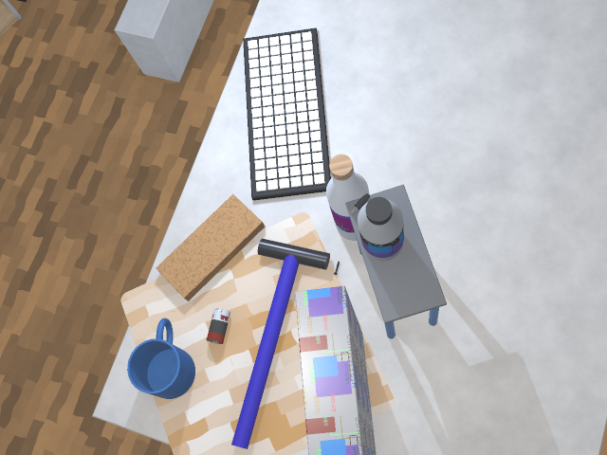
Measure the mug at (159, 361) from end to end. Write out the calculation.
Real span ≈ 10.1 cm
Edge pixels: (140, 343), (189, 388)
Span in pixels = √((189 − 140)² + (388 − 343)²) = 67 px
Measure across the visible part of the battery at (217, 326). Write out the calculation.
Real span ≈ 5.1 cm
Edge pixels: (214, 343), (222, 309)
Span in pixels = √((222 − 214)² + (343 − 309)²) = 35 px
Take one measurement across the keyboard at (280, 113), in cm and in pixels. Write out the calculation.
Real span ≈ 12.7 cm
Edge pixels: (248, 117), (323, 110)
Span in pixels = √((323 − 248)² + (117 − 110)²) = 75 px
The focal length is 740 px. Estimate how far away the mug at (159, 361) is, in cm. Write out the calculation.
Distance from the camera = focal length × real span ÷ span in pixels = 740 × 10.1 ÷ 67 = 111.6 cm
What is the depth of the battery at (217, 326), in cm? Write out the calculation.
Distance from the camera = focal length × real span ÷ span in pixels = 740 × 5.1 ÷ 35 = 107.8 cm
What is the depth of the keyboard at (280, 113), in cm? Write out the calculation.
Distance from the camera = focal length × real span ÷ span in pixels = 740 × 12.7 ÷ 75 = 125.3 cm
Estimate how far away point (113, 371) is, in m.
1.146
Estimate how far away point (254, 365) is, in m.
1.096
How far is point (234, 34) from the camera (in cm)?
233.0
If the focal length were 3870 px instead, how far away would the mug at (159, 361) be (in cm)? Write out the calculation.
Distance from the camera = focal length × real span ÷ span in pixels = 3870 × 10.1 ÷ 67 = 583.4 cm
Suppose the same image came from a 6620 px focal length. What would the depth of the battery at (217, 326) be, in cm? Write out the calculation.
Distance from the camera = focal length × real span ÷ span in pixels = 6620 × 5.1 ÷ 35 = 964.6 cm
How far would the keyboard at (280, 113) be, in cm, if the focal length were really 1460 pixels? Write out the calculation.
Distance from the camera = focal length × real span ÷ span in pixels = 1460 × 12.7 ÷ 75 = 247.2 cm
